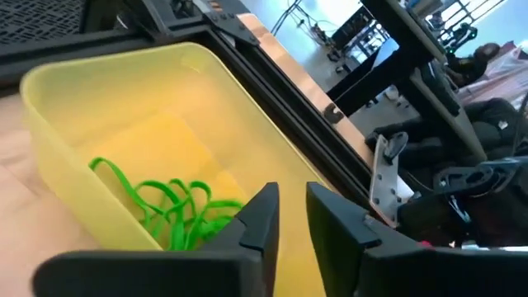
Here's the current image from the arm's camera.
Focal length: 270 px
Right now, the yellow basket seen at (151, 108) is 16.0 cm from the gripper tips.
